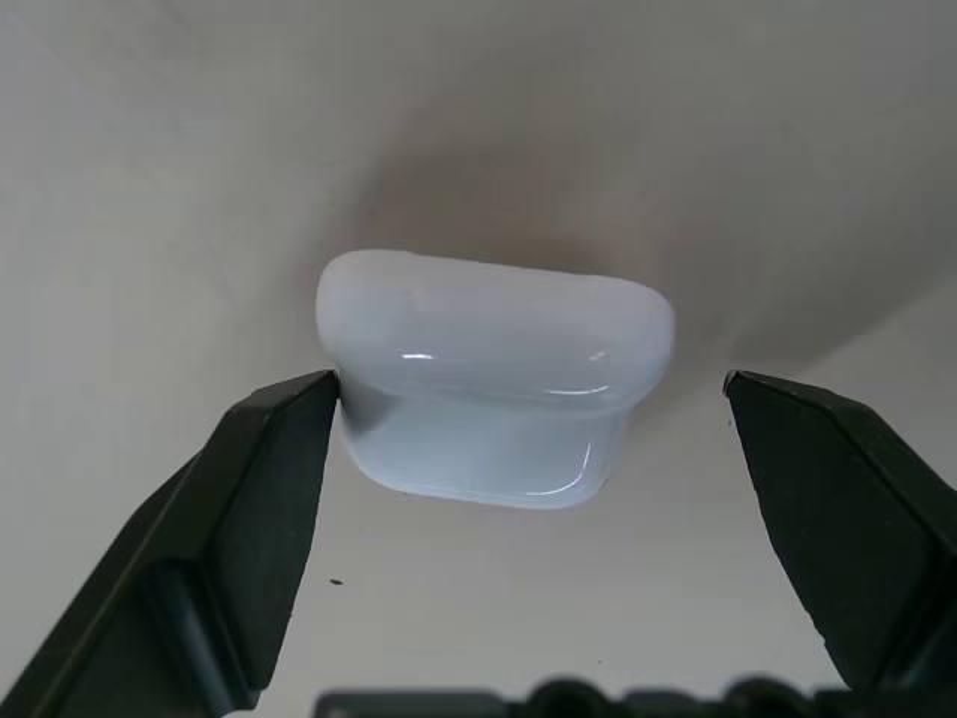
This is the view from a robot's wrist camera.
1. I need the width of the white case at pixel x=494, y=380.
4.6 cm
